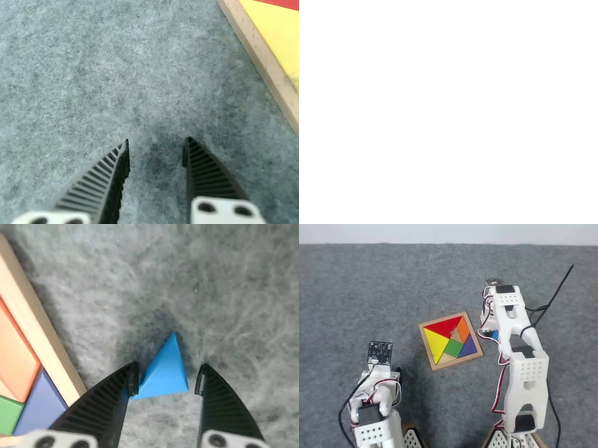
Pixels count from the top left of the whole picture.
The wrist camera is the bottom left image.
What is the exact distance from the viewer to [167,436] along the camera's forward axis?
148 mm

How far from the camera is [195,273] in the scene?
3.50 inches

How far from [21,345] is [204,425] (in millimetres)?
90

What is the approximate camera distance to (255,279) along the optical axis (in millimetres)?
90

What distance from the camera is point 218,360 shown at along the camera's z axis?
0.369ft

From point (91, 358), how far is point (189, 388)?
0.06 metres

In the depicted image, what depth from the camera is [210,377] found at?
4.17 inches

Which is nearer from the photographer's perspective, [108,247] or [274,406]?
[108,247]

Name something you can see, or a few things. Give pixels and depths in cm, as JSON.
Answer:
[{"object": "blue triangle", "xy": [163, 370], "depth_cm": 11.0}]

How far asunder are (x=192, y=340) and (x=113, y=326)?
0.04 meters

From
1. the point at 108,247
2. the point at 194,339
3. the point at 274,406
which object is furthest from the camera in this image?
the point at 274,406

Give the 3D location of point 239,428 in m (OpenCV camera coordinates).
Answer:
(0.033, 0.035, 0.080)

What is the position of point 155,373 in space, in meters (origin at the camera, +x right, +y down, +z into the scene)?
(0.001, 0.020, 0.111)

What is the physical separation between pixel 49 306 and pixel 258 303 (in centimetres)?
9.6

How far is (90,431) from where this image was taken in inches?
3.12

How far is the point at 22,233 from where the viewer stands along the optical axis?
0.271ft

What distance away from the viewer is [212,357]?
11.1 cm

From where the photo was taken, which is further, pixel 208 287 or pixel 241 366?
pixel 241 366
